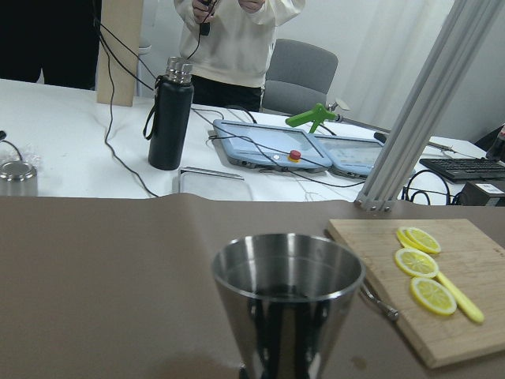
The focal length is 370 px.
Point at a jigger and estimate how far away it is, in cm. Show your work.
Location: (279, 328)
Endpoints: (224, 306), (349, 306)
Span in pixels = 349 - 224 = 125 px
Actual span ≈ 7.2 cm
Distance from the camera = focal length · actual span / span in pixels = 370 · 7.2 / 125 = 21.3 cm
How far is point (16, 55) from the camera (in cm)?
125.9
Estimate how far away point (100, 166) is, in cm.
73.8
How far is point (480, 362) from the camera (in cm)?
41.8
